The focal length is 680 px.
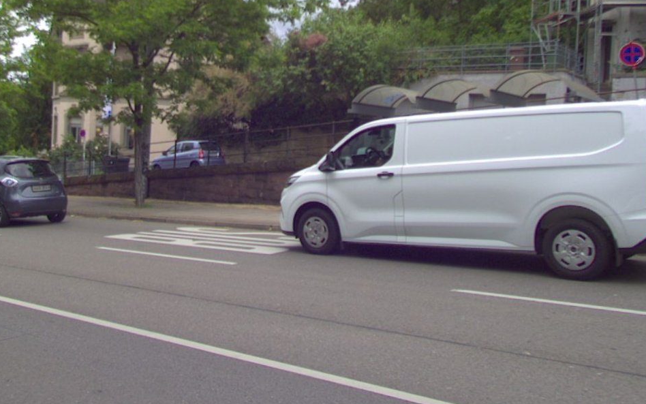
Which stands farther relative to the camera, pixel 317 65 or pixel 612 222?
pixel 317 65

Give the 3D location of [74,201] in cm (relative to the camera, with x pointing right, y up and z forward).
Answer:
(-546, -1, 1441)

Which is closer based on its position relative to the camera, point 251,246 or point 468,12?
point 251,246

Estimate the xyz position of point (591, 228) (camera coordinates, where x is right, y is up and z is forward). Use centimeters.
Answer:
(288, -26, 795)

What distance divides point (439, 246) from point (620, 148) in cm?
241

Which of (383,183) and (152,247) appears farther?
(152,247)

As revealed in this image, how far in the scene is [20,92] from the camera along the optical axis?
23.5m

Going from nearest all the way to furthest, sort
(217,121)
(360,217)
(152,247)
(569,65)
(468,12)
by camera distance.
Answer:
(360,217), (152,247), (569,65), (217,121), (468,12)

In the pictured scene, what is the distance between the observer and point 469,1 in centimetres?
3521

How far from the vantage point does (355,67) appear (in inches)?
1013

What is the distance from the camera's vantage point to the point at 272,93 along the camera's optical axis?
2578 centimetres

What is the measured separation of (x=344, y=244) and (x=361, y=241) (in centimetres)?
24

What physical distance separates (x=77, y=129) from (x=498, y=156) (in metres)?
37.6

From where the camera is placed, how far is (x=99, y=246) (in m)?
11.0

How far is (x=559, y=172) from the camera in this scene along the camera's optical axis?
26.5 ft

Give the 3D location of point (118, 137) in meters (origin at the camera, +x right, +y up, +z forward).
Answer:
(-12.86, 3.85, 41.35)

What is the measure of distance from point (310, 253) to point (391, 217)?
4.59ft

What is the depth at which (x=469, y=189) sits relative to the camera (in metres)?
8.66

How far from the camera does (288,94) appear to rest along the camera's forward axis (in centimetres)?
2892

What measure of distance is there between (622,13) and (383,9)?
57.6 feet

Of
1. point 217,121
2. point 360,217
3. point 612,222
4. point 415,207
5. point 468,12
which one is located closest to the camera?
point 612,222

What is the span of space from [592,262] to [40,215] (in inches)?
421

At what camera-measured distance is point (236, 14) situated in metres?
16.9
